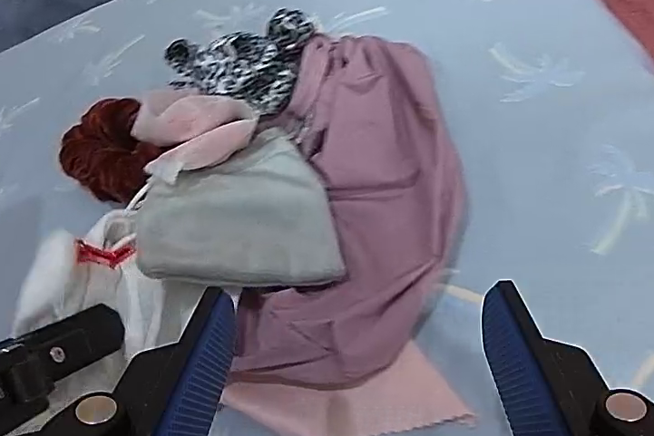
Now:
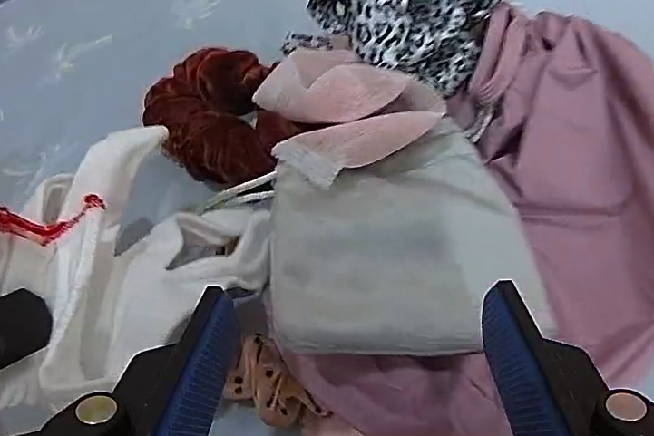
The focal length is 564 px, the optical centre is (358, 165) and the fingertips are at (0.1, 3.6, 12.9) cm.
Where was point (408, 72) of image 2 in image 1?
[236, 97]
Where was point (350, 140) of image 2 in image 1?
[188, 149]
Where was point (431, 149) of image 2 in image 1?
[260, 151]
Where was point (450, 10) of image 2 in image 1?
[265, 46]
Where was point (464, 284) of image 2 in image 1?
[284, 250]
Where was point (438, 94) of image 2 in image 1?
[260, 111]
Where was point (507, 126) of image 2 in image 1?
[315, 129]
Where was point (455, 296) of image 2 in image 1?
[277, 259]
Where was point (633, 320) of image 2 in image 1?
[412, 265]
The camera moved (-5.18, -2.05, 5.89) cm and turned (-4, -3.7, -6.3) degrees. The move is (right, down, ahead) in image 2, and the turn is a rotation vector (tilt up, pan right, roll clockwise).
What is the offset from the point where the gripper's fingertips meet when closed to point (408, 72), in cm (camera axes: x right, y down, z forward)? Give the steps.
In image 1: (236, 97)
Lens distortion: small
Without the rotation = (236, 97) rotated by (4, 3.7, 6.3) degrees = (283, 47)
Disparity in x = 283 − 408 = -125 px
Pixels from centre = 283 − 358 = -75 px
Depth = (focal length × move right − pixels from centre × move ahead) / disparity = (564 × (-5.18) − (-75) × 5.89) / (-125) = (-2921.52 − (-441.75)) / (-125) = -2479.77 / (-125) = 19.8 cm
Right of the camera = (x − centre x) × depth / focal length = (408 − 358) × 19.8 / 564 = 1.8 cm
Down from the camera = (y − centre y) × depth / focal length = (72 − 165) × 19.8 / 564 = -3.3 cm
From the fingertips = (right, down, depth) − fingertips = (1.8, -3.3, 19.8) − (0.1, 3.6, 12.9) = (1.7, -6.9, 6.9) cm
Is that point where the fingertips would close? no
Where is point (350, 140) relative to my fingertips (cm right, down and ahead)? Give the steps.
In image 1: (188, 149)
Lens distortion: small
Without the rotation = (188, 149) rotated by (4, 3.7, 6.3) degrees = (231, 94)
Disparity in x = 231 − 350 = -119 px
Pixels from centre = 231 − 358 = -127 px
Depth = (focal length × move right − pixels from centre × move ahead) / disparity = (564 × (-5.18) − (-127) × 5.89) / (-119) = (-2921.52 − (-748.03)) / (-119) = -2173.49 / (-119) = 18.3 cm
Right of the camera = (x − centre x) × depth / focal length = (350 − 358) × 18.3 / 564 = -0.3 cm
Down from the camera = (y − centre y) × depth / focal length = (140 − 165) × 18.3 / 564 = -0.8 cm
From the fingertips = (right, down, depth) − fingertips = (-0.3, -0.8, 18.3) − (0.1, 3.6, 12.9) = (-0.4, -4.4, 5.4) cm
Is that point where the fingertips would close? no
